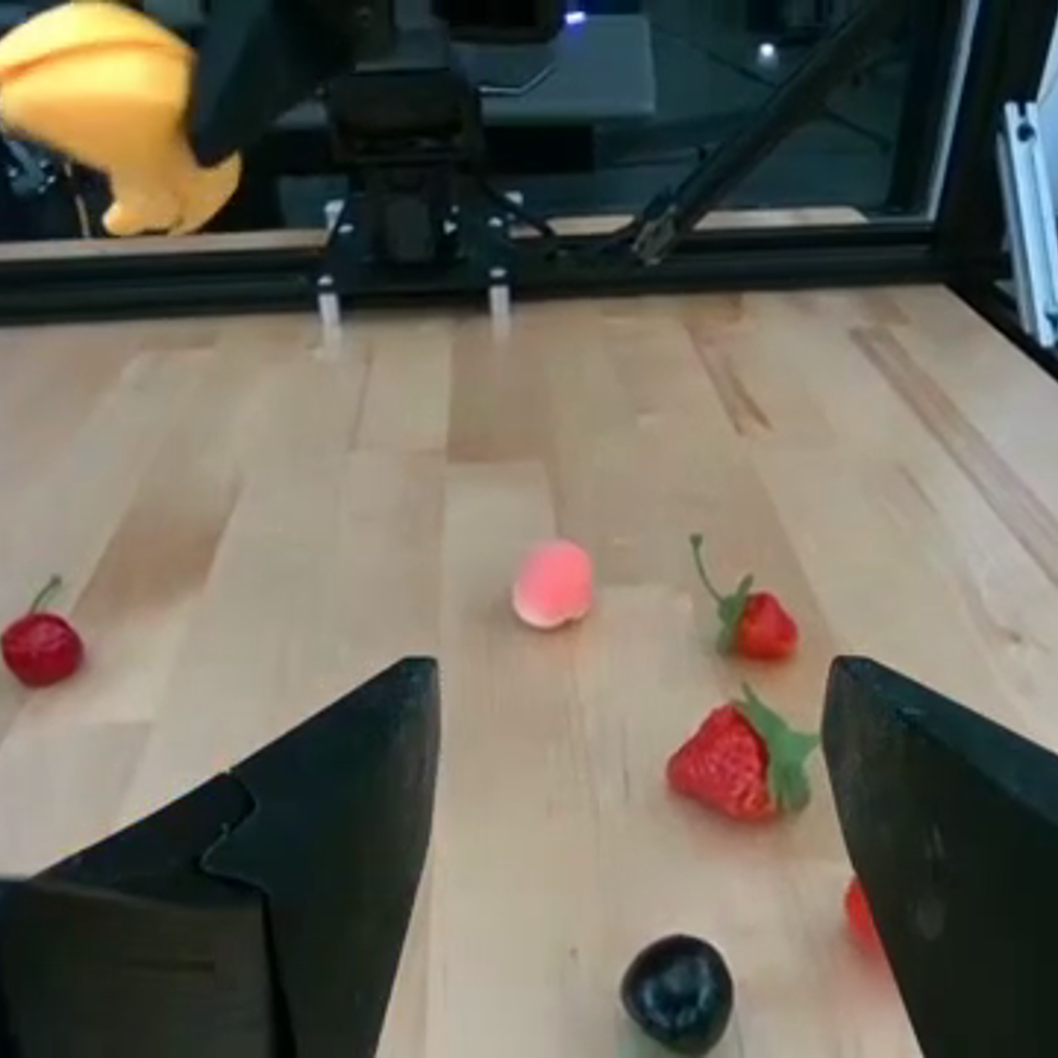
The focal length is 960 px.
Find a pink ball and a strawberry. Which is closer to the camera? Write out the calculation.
Pink ball: at (556, 583), depth ≈ 34.0 cm
Strawberry: at (730, 756), depth ≈ 26.5 cm
Depths: 26.5 < 34.0
Closer: strawberry
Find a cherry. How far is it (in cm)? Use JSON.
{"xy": [45, 645], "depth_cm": 32.3}
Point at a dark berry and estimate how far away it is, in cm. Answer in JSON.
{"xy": [677, 988], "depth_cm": 21.4}
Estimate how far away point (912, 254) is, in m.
0.630
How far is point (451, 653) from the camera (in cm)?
33.8
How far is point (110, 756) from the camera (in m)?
0.299
